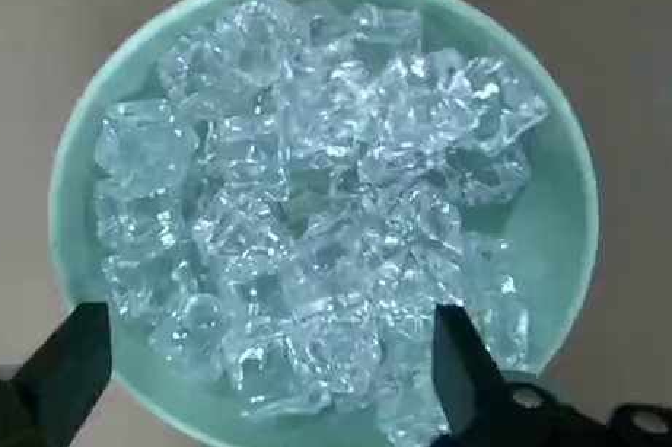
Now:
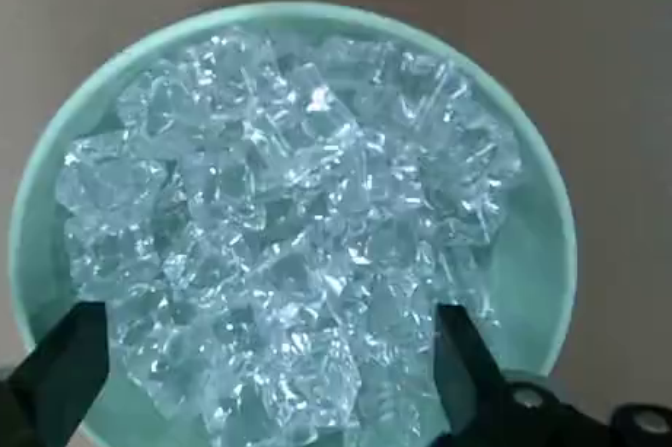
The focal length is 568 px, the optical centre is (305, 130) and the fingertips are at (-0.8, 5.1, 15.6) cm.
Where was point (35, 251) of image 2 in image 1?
[76, 212]
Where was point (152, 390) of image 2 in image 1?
[171, 356]
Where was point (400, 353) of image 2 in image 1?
[426, 320]
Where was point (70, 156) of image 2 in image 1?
[108, 120]
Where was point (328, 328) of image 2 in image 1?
[352, 295]
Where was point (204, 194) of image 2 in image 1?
[235, 160]
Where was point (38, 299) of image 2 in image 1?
[76, 260]
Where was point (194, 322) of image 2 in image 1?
[220, 286]
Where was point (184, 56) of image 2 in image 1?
[217, 19]
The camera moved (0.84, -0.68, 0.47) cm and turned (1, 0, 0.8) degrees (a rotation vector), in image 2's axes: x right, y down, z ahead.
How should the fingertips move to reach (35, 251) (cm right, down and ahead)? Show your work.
In image 1: (76, 212)
Lens distortion: small
Corrected for the turn = (76, 212) rotated by (-1, 0, -0.8) degrees = (77, 225)
Shift in x = 77 - 35 = 42 px
Pixels from centre = 77 - 305 = -228 px
Depth = (focal length × move right - pixels from centre × move ahead) / shift = (568 × 0.84 - (-228) × 0.47) / 42 = (477.12 - (-107.16)) / 42 = 584.28 / 42 = 13.9 cm
Right of the camera = (x - centre x) × depth / focal length = (35 - 305) × 13.9 / 568 = -6.6 cm
Down from the camera = (y - centre y) × depth / focal length = (251 - 130) × 13.9 / 568 = 3.0 cm
Offset = (right, down, depth) - fingertips = (-6.6, 3.0, 13.9) - (-0.8, 5.1, 15.6) = (-5.8, -2.1, -1.7) cm
Between the fingers? no
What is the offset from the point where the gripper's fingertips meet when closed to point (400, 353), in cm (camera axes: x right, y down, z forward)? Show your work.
In image 1: (426, 320)
Lens distortion: small
Corrected for the turn = (426, 320) rotated by (-1, 0, -0.8) degrees = (429, 329)
Shift in x = 429 - 400 = 29 px
Pixels from centre = 429 - 305 = 124 px
Depth = (focal length × move right - pixels from centre × move ahead) / shift = (568 × 0.84 - 124 × 0.47) / 29 = (477.12 - 58.28) / 29 = 418.84 / 29 = 14.4 cm
Right of the camera = (x - centre x) × depth / focal length = (400 - 305) × 14.4 / 568 = 2.4 cm
Down from the camera = (y - centre y) × depth / focal length = (353 - 130) × 14.4 / 568 = 5.7 cm
Offset = (right, down, depth) - fingertips = (2.4, 5.7, 14.4) - (-0.8, 5.1, 15.6) = (3.2, 0.6, -1.2) cm
Between the fingers? maybe
